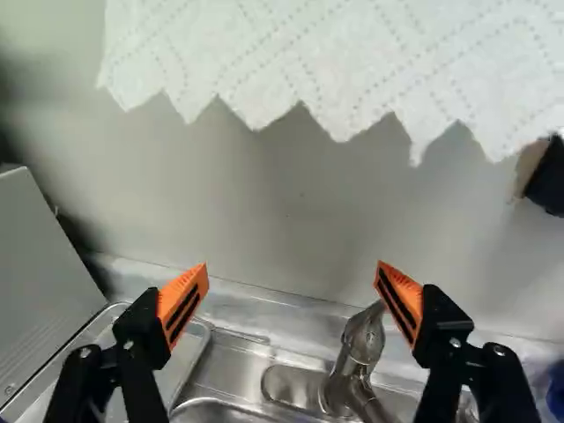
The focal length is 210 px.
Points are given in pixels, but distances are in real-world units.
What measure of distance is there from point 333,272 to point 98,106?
0.428m

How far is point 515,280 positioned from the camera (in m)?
0.293

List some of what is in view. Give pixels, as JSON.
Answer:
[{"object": "patterned paper towel", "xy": [353, 62]}]

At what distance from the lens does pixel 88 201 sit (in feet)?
1.276

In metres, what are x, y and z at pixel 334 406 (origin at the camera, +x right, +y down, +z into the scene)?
(0.067, 0.280, 0.313)

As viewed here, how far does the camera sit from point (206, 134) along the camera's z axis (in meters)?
0.278

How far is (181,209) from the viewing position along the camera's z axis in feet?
1.154

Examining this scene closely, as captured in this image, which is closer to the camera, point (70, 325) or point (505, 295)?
point (505, 295)

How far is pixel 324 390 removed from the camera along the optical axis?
0.335 m

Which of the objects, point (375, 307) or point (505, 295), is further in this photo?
point (505, 295)

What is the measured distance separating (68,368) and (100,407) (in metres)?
0.023

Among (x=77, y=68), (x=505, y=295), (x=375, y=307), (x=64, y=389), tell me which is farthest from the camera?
(x=505, y=295)

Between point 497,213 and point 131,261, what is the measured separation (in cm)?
62.7

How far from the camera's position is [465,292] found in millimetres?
318

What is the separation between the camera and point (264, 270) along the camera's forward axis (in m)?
0.383

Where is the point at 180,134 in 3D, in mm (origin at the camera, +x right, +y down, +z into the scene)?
(-149, -117, 286)

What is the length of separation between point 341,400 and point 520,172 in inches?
13.89

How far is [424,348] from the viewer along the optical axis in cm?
11.5
